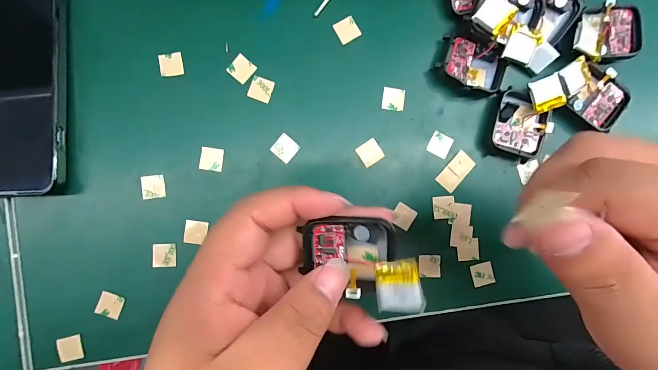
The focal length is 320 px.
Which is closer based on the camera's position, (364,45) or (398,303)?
(398,303)

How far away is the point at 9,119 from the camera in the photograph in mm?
184

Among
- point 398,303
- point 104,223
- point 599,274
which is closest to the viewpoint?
point 599,274

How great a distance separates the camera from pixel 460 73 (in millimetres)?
221

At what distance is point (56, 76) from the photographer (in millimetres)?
198

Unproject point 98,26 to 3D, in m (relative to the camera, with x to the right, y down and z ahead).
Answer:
(-0.155, -0.107, 0.211)

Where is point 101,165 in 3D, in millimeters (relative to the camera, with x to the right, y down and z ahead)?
(-153, -13, 211)

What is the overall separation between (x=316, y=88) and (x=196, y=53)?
3.36 inches

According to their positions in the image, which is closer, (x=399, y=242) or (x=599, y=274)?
(x=599, y=274)

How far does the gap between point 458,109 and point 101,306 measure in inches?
10.92

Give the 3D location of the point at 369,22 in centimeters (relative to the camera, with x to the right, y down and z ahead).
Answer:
(2.8, -11.4, 22.8)

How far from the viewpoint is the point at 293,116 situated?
0.223m

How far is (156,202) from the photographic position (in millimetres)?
215

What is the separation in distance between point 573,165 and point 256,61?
18.9 cm

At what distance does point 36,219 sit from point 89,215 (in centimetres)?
3.2

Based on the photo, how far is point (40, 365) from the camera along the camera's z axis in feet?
0.682

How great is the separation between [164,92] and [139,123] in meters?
0.027

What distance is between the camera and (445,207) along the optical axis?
23.1 centimetres

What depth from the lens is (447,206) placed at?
231 mm

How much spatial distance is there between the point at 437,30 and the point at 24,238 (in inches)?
12.29

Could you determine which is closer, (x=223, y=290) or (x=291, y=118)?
(x=223, y=290)

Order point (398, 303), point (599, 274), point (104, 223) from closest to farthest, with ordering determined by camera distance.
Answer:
point (599, 274) → point (398, 303) → point (104, 223)

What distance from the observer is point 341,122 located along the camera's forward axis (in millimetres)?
227
